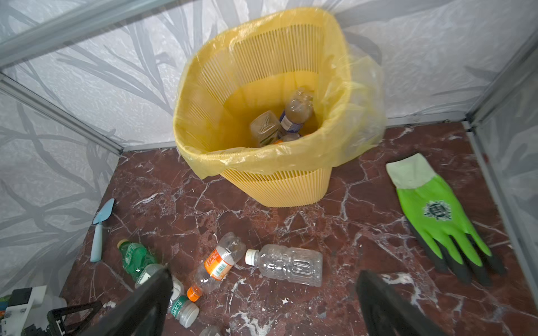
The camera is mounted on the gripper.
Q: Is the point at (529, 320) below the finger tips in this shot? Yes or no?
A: Yes.
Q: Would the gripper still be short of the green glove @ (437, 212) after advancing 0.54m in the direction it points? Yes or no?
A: No
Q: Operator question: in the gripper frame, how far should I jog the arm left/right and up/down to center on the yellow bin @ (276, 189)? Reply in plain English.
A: In the tool frame, pointing the fingers straight at the yellow bin @ (276, 189) calls for a shift of 0.029m to the right and 0.095m down.
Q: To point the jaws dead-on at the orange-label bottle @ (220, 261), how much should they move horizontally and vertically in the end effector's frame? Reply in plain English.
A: You'd move 0.089m to the left and 0.272m down.
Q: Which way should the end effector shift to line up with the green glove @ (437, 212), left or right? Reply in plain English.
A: Easy: right.
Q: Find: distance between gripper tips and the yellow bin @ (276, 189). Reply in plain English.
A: Around 0.247m, I'd say.
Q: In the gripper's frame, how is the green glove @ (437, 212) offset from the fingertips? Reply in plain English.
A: It's 0.350m to the right, 0.151m down and 0.232m forward.
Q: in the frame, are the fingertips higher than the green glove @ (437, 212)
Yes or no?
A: No.
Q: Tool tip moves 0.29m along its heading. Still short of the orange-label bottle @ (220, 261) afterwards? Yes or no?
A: No
